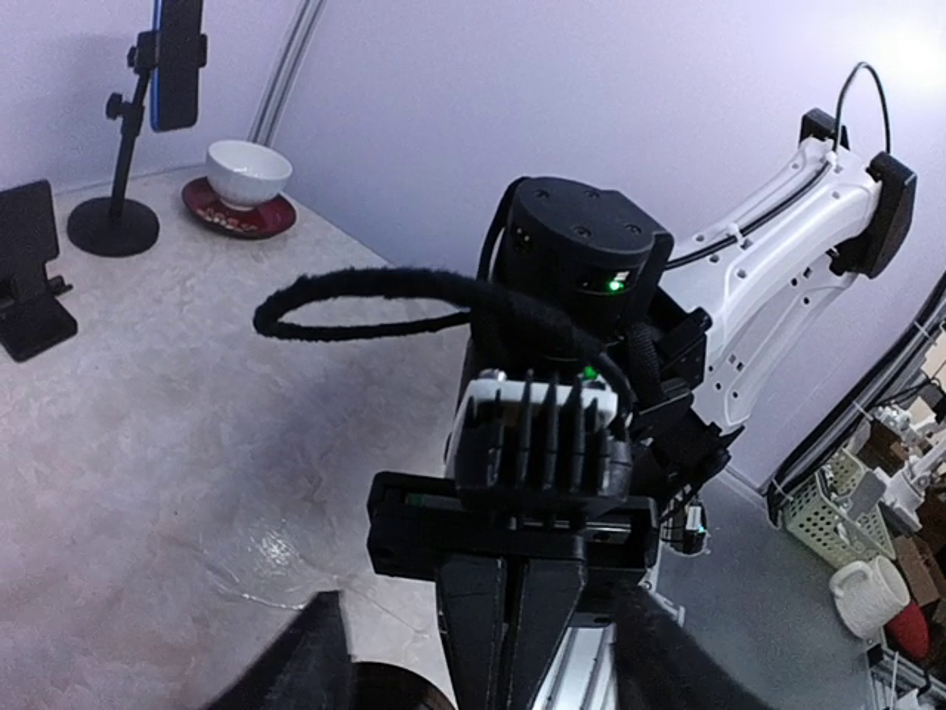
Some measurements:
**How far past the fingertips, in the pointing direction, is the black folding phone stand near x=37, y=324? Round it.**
~25 centimetres

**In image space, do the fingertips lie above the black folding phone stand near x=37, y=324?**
no

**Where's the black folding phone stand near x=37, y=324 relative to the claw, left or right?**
left

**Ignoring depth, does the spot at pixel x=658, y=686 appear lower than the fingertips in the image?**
yes

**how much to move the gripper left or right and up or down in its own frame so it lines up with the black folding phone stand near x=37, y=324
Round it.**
37 centimetres left and 4 centimetres down

